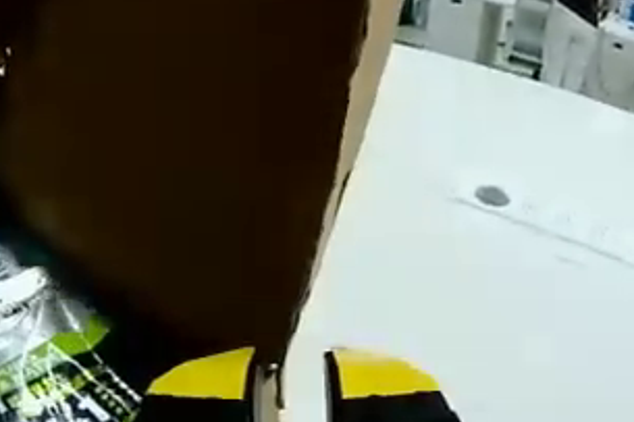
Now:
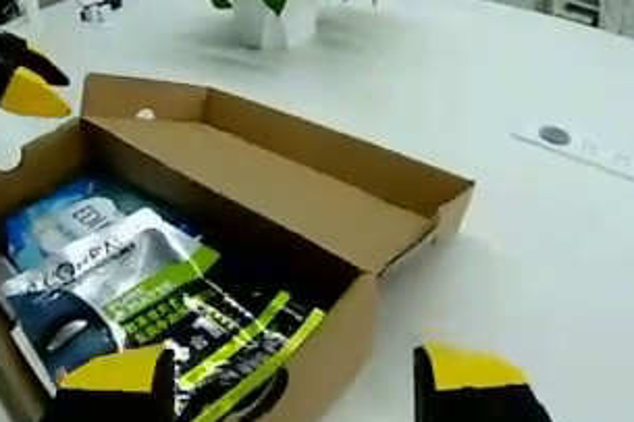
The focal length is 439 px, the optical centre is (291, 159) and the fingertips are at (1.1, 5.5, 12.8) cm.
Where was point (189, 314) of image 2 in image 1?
[75, 392]
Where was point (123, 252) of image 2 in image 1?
[15, 312]
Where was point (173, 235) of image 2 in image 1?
[66, 299]
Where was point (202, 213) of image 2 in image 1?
[97, 276]
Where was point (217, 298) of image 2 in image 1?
[105, 376]
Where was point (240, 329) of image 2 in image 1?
[128, 414]
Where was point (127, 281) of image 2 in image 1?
[16, 347]
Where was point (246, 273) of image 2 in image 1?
[138, 350]
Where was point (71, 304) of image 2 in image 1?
out of view
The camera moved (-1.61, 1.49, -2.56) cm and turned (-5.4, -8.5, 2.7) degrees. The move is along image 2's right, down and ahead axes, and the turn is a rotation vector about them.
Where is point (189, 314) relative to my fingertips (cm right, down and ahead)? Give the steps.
Match in image 1: (75, 392)
Lens distortion: too large to triangulate
Estimated depth ≈ 20.9 cm
Right of the camera ≈ -5.2 cm
Down from the camera ≈ 7.9 cm
From the fingertips = (right, down, depth) − fingertips = (-5.2, 7.9, 20.9) − (1.1, 5.5, 12.8) = (-6.3, 2.4, 8.1) cm
Between the fingers? no
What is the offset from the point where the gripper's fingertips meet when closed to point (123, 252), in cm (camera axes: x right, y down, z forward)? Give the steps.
Match in image 1: (15, 312)
Lens distortion: too large to triangulate
Estimated depth ≈ 25.4 cm
Right of the camera ≈ -10.4 cm
Down from the camera ≈ 5.8 cm
From the fingertips = (right, down, depth) − fingertips = (-10.4, 5.8, 25.4) − (1.1, 5.5, 12.8) = (-11.5, 0.3, 12.6) cm
Between the fingers? no
